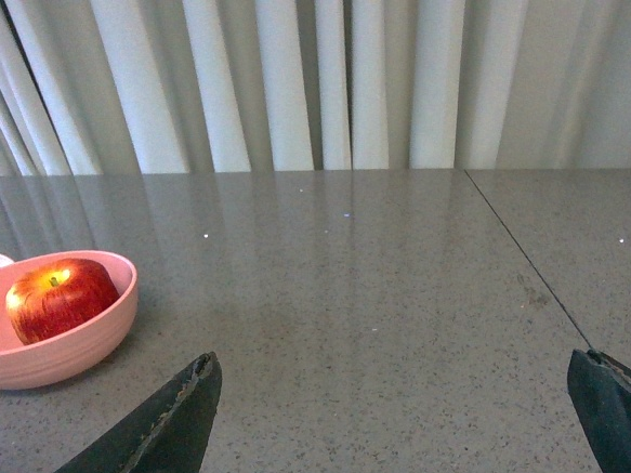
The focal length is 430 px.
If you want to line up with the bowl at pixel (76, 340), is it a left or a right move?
Left
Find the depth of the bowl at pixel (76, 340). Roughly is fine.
27 cm
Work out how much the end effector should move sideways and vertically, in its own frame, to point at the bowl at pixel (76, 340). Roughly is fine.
18 cm left / 11 cm down
